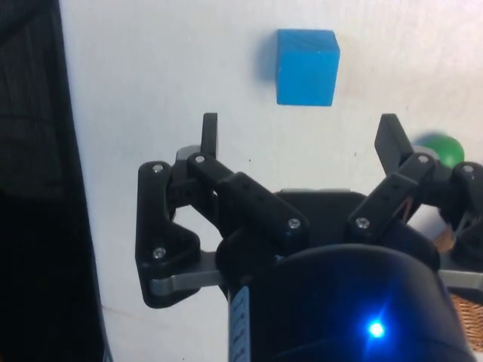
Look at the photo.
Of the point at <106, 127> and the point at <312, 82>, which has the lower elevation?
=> point at <106, 127>
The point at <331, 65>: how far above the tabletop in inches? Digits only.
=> 2.0
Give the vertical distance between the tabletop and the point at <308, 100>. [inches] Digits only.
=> 2.0
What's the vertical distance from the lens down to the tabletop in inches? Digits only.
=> 16.2
